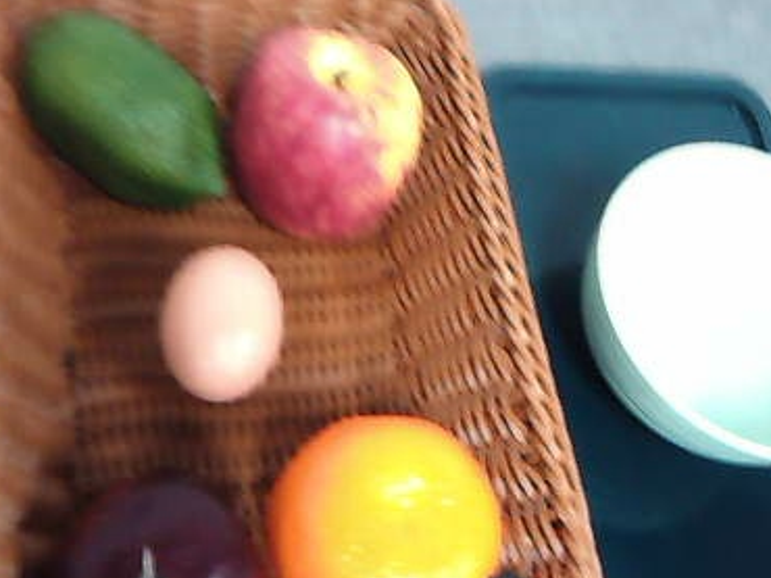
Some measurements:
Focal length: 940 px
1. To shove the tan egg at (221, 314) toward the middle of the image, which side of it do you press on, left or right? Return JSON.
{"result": "left"}
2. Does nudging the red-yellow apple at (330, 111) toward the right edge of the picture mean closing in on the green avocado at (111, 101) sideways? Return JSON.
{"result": "no"}
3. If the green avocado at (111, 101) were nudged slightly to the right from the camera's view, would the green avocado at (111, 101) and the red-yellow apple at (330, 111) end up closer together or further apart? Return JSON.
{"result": "closer together"}
